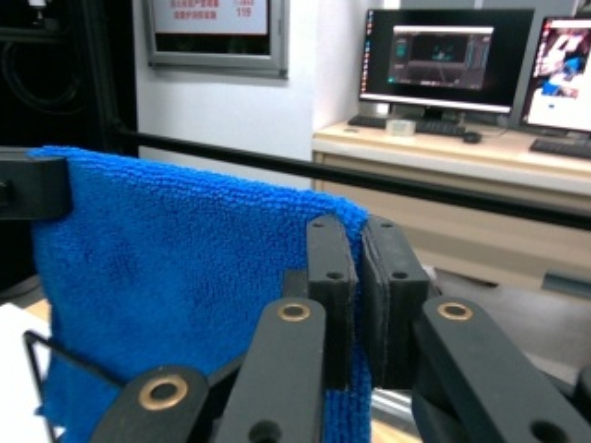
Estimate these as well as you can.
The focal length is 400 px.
- Point to the blue towel, then give the depth in m.
- (180,277), 0.15m
- Could you tell me how far apart the spot at pixel (451,146) and the spot at pixel (200,35) really are, in m?
- Approximately 0.99m.
- Camera-to-spot at pixel (571,213) range, in m?
- Approximately 0.83m.
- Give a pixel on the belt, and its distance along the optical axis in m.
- Not visible.
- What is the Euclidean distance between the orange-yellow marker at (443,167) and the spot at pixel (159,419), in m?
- Not in this picture.
